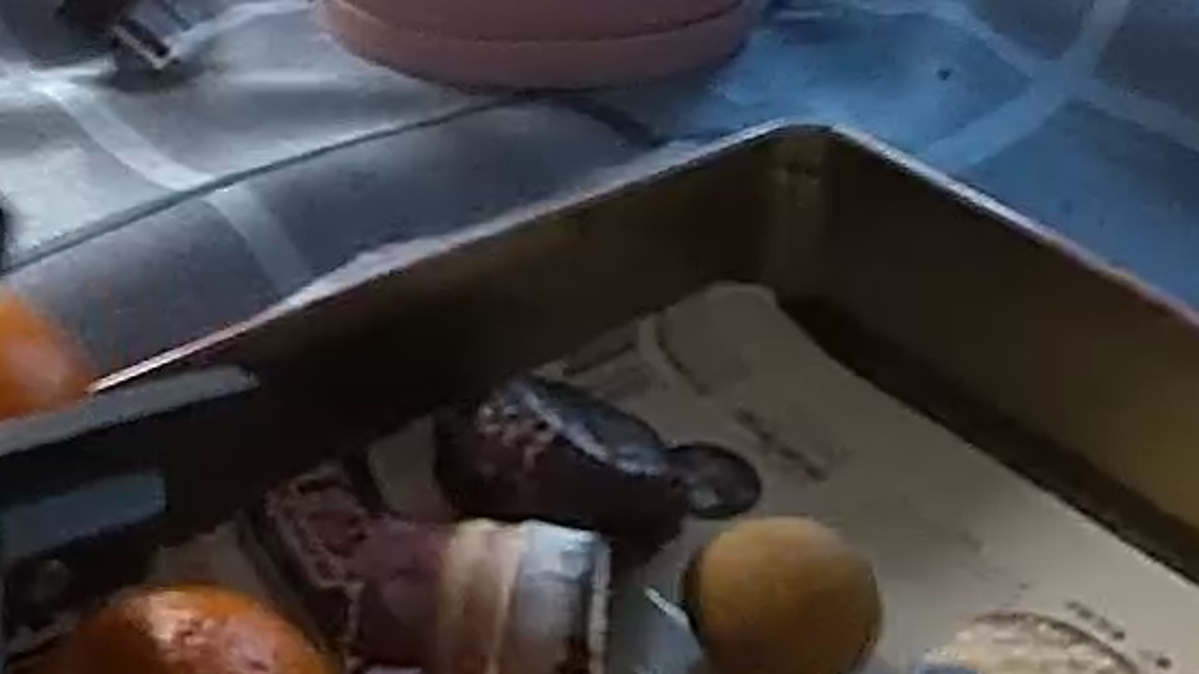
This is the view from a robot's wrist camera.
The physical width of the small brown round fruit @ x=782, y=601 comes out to 0.03 m.
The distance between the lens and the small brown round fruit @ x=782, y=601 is 0.18 m.
